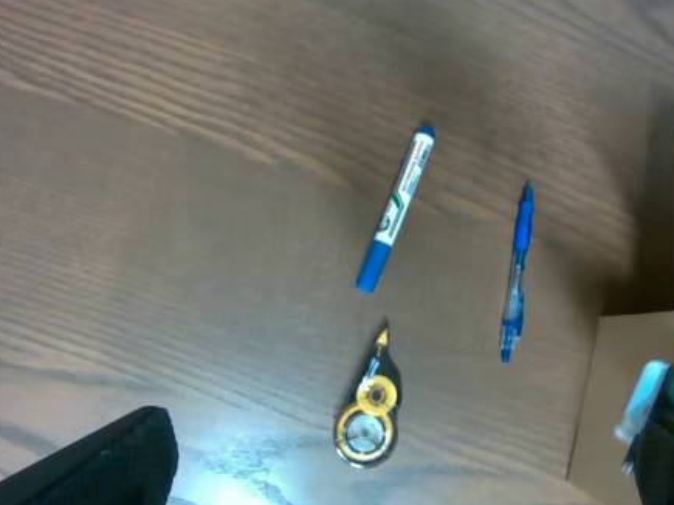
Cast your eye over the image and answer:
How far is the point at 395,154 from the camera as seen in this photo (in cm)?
40.3

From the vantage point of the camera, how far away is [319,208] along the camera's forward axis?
395 millimetres

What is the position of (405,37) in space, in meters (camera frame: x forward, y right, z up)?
(0.419, 0.058, 0.180)

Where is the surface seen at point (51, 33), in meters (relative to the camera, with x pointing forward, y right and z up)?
(0.412, -0.214, 0.167)

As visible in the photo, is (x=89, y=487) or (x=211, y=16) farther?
(x=211, y=16)

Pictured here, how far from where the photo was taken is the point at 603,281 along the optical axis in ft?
1.28

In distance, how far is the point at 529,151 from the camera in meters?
0.41

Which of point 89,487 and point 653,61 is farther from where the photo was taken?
point 653,61

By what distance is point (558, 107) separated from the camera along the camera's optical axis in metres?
0.41

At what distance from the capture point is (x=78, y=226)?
390mm

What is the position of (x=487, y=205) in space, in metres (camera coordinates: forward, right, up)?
(0.398, 0.122, 0.038)

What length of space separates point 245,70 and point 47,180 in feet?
0.55

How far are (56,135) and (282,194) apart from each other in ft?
0.56

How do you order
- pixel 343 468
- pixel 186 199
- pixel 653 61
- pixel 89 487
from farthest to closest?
pixel 653 61
pixel 186 199
pixel 343 468
pixel 89 487

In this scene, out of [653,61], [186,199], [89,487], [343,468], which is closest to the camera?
[89,487]

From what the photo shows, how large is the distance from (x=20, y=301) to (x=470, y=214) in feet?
1.09

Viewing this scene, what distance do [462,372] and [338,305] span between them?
0.11 meters

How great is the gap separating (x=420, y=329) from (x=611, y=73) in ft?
0.93

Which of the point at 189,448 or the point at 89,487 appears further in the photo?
the point at 189,448

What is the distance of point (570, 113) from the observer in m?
0.41

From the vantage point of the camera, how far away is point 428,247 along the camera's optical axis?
1.286ft

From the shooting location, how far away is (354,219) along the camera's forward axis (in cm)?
39.4

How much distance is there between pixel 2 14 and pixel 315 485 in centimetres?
42.2
